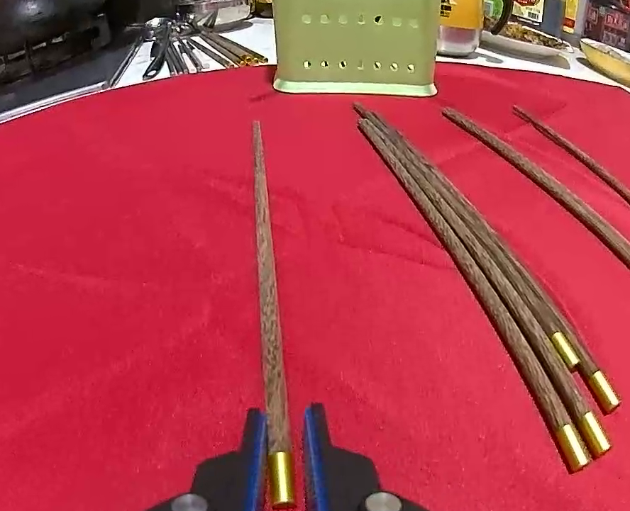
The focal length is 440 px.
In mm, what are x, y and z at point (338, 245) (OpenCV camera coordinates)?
(10, -4, 193)

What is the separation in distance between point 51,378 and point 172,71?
1.283ft

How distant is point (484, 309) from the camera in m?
0.165

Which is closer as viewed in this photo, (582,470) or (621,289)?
(582,470)

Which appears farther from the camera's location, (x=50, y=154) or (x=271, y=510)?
(x=50, y=154)

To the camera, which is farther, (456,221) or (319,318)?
(456,221)

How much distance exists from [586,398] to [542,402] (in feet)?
0.070

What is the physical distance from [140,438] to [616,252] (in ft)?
0.787

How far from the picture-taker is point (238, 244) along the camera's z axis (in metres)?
0.194

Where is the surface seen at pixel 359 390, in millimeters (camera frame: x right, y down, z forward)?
(15, 43, 137)

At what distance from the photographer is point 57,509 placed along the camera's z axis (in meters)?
0.099

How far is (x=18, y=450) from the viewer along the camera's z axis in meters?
0.112

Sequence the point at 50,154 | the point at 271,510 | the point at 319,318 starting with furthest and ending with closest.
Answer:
the point at 50,154 > the point at 319,318 > the point at 271,510

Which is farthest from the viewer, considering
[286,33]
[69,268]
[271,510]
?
[286,33]

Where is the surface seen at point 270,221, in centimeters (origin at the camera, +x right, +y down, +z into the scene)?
(-2.1, -1.6, 20.8)

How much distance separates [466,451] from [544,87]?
44.6 centimetres

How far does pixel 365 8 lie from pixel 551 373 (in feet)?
0.956

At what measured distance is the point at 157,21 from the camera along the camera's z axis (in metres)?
0.629

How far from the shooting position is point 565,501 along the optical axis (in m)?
0.104

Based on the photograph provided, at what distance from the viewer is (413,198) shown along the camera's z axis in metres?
0.224

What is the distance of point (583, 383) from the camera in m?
0.137

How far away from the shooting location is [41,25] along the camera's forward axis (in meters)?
0.429

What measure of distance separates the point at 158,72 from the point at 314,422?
455mm
